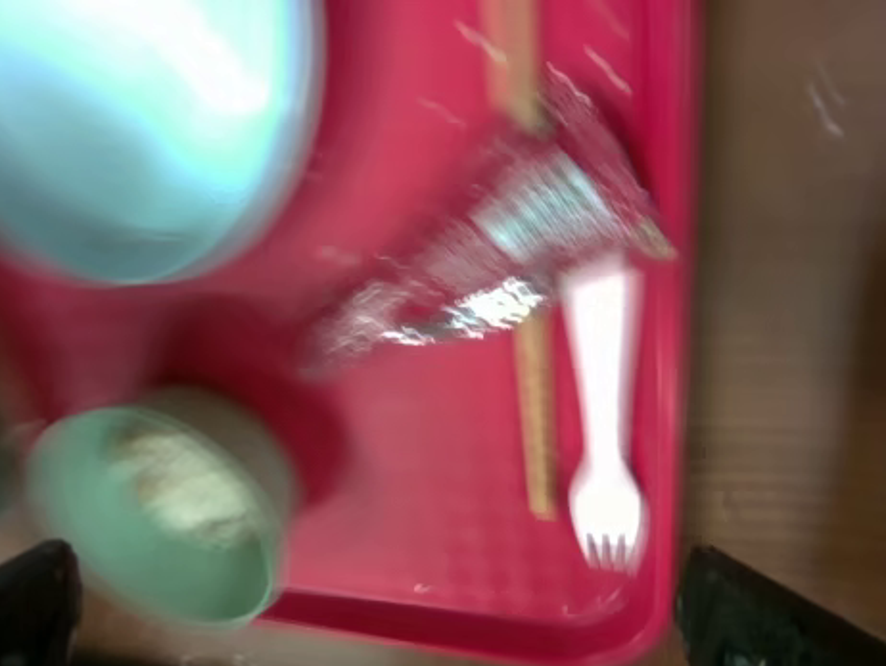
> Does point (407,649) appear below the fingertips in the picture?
Yes.
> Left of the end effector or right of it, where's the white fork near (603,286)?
Right.
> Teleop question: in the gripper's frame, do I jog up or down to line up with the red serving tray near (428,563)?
Down.
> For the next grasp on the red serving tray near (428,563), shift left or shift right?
Right.
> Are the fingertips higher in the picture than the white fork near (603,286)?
No.
